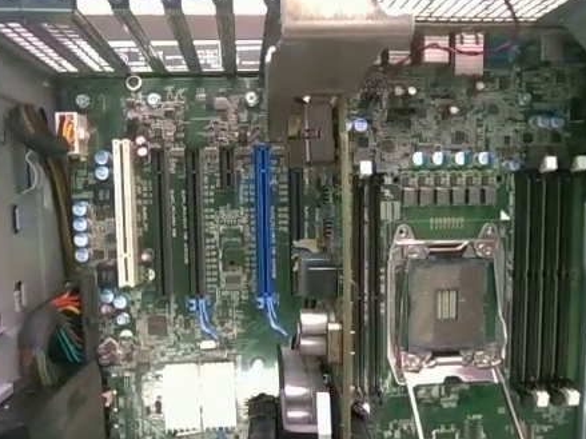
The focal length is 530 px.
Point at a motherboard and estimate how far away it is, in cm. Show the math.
Location: (198, 224)
Endpoints: (76, 259), (579, 269)
Size in the image = √((579 - 76)² + (269 - 259)²) = 503 px
True size ≈ 31.5 cm
Depth = focal length · true size / size in the image = 530 · 31.5 / 503 = 33.2 cm
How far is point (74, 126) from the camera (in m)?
0.288
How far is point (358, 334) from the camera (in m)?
0.332
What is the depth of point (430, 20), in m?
0.279
